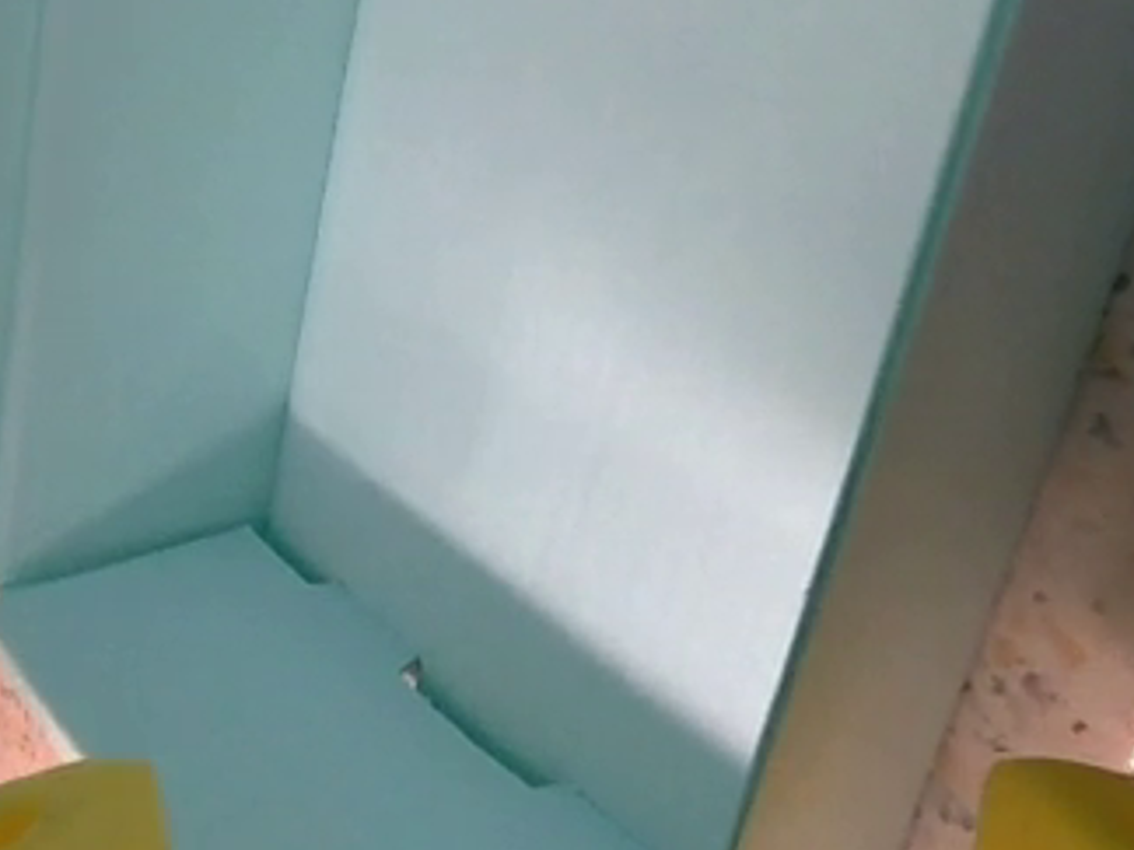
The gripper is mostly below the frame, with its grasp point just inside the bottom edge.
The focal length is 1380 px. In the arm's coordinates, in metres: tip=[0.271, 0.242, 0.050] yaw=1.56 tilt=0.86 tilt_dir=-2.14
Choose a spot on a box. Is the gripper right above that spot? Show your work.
Box: at (439, 173)
Spot straight below the gripper: (891, 685)
Error right in the image ~ -0.058 m
Error up in the image ~ 0.049 m
Image right, in the arm's axes = (cos(yaw), sin(yaw)) = (cos(1.56), sin(1.56)) = (0.011, 1.000)
Image up, in the arm's axes = (-sin(yaw), cos(yaw)) = (-1.000, 0.011)
Move = error right * image right + error up * image up = -0.058 * (0.011, 1.000) + 0.049 * (-1.000, 0.011) = (-0.050, -0.057) m
New position = tip + move = (0.271, 0.242) + (-0.050, -0.057) = (0.221, 0.185) m
Length of the move = sqrt((-0.050)**2 + (-0.057)**2) = 0.076 m
Lined up (within 0.02 m)? 0.076 >= 0.02, so no
